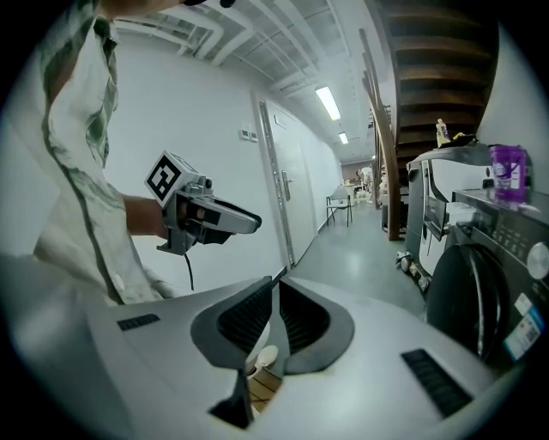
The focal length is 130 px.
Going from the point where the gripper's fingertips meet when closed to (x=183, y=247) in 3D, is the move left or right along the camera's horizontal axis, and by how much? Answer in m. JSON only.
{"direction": "left", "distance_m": 0.144}

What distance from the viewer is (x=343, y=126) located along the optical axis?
131.92 inches

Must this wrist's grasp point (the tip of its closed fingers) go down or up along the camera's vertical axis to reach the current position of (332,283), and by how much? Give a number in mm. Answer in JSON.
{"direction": "down", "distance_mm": 662}

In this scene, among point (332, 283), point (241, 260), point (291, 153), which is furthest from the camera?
point (291, 153)

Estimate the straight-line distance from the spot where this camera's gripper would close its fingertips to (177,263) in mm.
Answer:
830

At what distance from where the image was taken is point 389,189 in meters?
1.463

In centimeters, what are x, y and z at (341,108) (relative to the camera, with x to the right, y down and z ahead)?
(163.2, -262.5, 241.4)

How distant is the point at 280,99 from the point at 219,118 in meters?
1.374

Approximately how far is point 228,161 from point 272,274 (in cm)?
121.5

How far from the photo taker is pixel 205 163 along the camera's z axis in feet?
2.662

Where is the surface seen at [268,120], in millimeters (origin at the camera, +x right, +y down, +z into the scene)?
(-85, -1109, 1307)

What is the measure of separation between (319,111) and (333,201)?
2327mm

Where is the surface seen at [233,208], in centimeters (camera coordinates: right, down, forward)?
(-6.7, -1.2, 20.0)

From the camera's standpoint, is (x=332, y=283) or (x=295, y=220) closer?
(x=332, y=283)

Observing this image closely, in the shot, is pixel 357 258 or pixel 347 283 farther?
pixel 357 258

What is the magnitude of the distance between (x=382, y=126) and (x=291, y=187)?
5.224 feet

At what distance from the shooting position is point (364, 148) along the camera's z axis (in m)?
3.475

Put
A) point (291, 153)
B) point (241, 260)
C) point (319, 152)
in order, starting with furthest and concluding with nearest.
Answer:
point (319, 152) > point (291, 153) > point (241, 260)

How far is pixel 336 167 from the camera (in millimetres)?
4179

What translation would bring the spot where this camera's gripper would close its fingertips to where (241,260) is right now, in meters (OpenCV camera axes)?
(-0.281, 0.330, 0.934)

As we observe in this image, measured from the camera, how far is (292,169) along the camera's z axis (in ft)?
5.682

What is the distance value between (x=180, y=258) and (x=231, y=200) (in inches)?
21.61

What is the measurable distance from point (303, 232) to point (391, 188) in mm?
1443

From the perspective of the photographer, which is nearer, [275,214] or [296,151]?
[275,214]

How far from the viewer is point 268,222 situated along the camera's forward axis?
4.431 feet

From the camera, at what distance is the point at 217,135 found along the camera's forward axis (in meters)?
0.875

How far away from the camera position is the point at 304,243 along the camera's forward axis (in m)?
1.933
